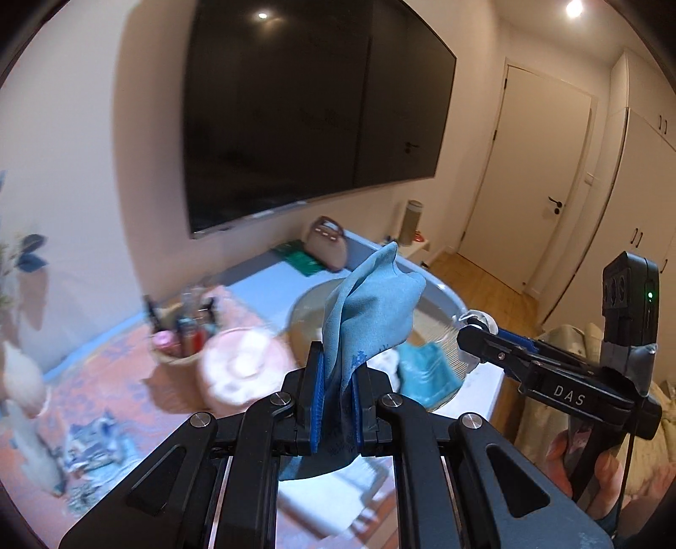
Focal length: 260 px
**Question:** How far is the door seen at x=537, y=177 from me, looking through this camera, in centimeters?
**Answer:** 156.4 centimeters

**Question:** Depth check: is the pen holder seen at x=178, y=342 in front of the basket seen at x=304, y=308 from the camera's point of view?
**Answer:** Yes

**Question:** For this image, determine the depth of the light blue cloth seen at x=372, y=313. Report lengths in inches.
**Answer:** 4.6 inches

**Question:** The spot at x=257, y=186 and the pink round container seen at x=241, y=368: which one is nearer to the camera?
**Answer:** The pink round container seen at x=241, y=368

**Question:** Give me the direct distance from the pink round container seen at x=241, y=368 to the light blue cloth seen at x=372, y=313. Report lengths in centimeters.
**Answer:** 13.7 centimeters

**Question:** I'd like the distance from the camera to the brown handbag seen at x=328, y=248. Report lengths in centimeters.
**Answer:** 57.6 centimeters

